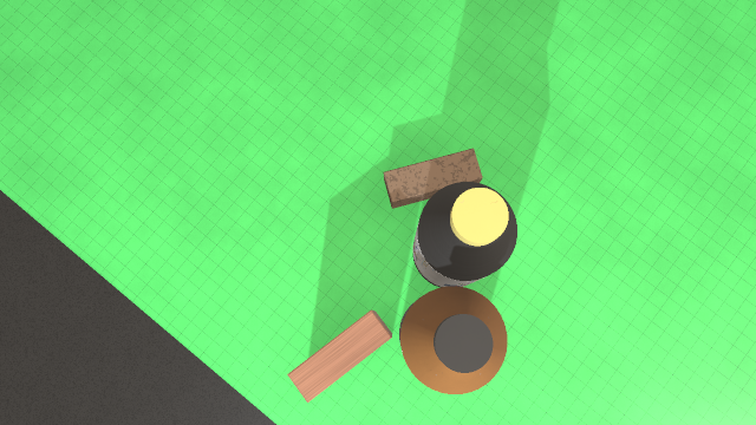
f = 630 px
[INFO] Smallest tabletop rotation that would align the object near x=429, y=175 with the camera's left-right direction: 15 degrees
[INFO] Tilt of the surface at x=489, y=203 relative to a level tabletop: 0 degrees
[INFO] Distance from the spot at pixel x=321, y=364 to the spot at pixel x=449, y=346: 116mm
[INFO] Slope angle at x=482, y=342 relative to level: 0 degrees
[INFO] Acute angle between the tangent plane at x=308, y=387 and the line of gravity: 90 degrees
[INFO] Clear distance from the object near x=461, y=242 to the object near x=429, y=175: 16mm
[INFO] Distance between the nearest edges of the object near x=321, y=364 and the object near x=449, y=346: 5mm
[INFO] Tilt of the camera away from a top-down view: 10 degrees
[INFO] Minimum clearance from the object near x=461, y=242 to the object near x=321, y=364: 47mm
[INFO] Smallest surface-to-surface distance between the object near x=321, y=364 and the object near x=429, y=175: 85mm
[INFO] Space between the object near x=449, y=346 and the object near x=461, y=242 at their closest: 4mm
